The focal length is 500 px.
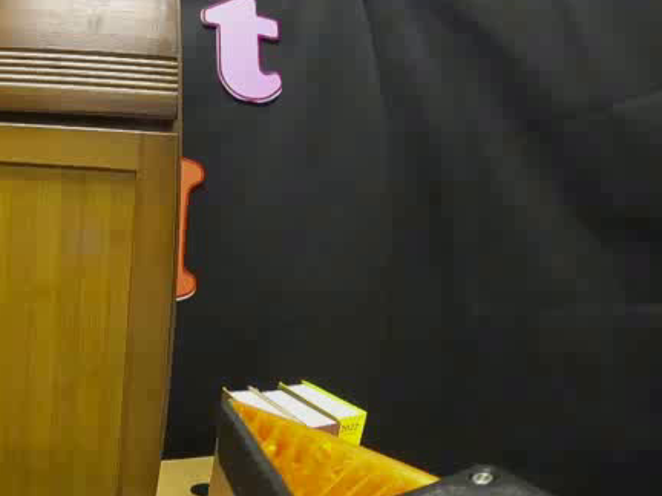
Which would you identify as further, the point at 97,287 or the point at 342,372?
the point at 342,372

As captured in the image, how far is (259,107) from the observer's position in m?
1.067

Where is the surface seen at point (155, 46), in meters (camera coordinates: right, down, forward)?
(-0.146, -0.206, 0.387)

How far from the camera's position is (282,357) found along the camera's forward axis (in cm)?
108.3

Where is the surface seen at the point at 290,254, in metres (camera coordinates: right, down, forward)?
(-0.090, 0.016, 1.092)

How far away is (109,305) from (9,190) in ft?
0.450

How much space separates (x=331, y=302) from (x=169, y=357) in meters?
0.755

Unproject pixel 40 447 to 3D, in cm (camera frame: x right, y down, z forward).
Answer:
(-22.7, 21.3, 34.9)

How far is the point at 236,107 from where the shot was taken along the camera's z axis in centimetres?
103.7

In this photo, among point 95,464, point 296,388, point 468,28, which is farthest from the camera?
point 468,28

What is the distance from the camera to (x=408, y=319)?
1.182 metres

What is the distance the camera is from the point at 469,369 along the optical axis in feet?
3.407

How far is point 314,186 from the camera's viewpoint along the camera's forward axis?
112.7cm

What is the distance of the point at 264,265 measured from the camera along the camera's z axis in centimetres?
106.2

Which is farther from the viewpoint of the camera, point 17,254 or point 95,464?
point 95,464

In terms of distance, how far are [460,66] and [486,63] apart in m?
0.077

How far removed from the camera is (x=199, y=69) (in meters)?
0.993

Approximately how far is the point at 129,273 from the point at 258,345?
713 mm

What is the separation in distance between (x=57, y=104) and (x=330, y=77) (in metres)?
0.925

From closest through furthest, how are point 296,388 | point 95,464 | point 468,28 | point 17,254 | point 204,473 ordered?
1. point 17,254
2. point 95,464
3. point 296,388
4. point 204,473
5. point 468,28

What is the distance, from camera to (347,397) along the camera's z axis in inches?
45.84

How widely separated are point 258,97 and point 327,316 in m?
0.582

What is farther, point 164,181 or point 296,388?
point 296,388
